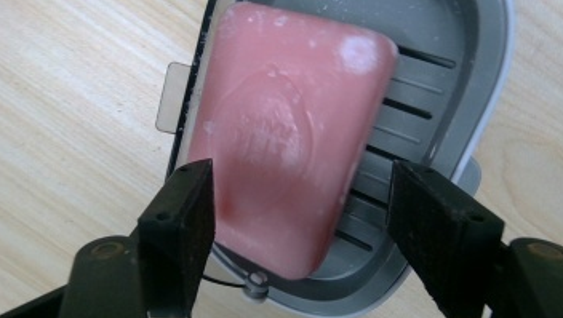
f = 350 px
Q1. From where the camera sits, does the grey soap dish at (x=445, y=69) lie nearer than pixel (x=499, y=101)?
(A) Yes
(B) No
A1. A

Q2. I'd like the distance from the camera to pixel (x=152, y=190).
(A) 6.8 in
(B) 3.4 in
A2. A

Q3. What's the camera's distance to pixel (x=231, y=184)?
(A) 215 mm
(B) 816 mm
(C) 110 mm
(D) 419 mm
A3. C

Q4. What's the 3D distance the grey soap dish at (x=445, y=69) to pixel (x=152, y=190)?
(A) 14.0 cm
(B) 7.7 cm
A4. A

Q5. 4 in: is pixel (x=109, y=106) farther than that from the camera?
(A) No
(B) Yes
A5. B

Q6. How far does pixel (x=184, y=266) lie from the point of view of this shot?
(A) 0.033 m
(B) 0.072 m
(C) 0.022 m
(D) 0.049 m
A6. B

